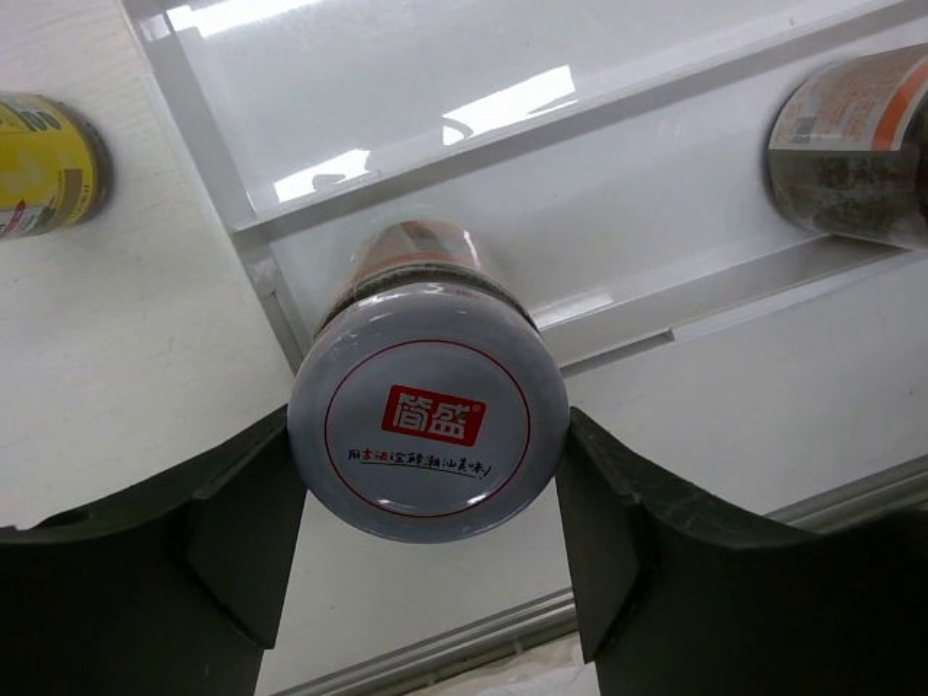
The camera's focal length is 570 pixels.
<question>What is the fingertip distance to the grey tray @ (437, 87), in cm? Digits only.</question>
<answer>12.1</answer>
